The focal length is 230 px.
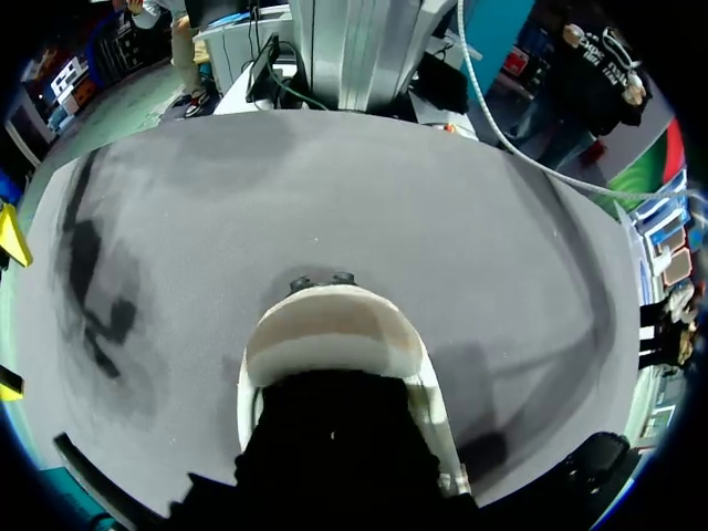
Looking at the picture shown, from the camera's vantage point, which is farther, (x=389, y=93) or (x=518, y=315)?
(x=389, y=93)

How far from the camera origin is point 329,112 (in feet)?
0.775

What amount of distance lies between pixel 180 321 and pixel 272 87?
0.694 metres

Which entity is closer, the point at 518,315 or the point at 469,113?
the point at 518,315

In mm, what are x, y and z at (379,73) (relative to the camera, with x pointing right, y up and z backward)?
(83, 460, -421)

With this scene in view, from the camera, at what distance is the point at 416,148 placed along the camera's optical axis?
0.751 feet

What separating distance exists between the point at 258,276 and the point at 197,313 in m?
0.060

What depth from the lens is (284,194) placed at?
19.3 centimetres

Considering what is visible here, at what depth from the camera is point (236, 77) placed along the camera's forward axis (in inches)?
27.59

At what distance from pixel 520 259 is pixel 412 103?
0.653 m

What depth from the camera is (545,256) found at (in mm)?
207

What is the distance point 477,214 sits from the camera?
210 millimetres

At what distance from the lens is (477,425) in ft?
0.473

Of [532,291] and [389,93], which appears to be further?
[389,93]

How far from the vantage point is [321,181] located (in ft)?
0.659

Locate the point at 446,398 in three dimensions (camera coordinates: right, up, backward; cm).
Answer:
(8.0, -10.7, -15.2)

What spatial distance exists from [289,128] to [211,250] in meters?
0.154
